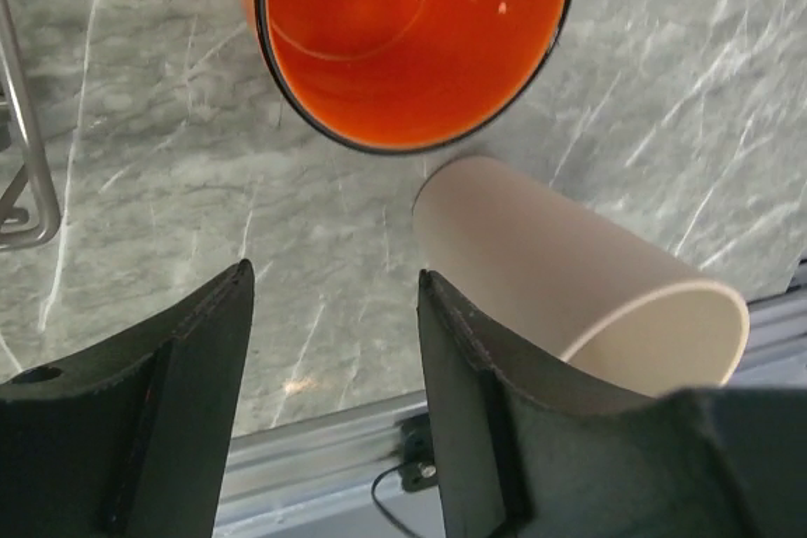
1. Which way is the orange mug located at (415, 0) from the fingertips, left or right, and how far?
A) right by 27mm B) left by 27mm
A
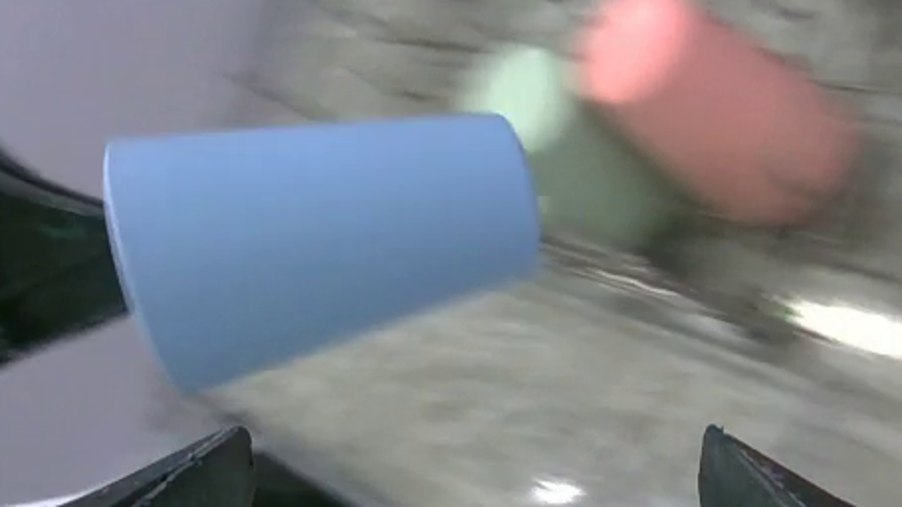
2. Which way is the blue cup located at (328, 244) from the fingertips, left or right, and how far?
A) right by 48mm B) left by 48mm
B
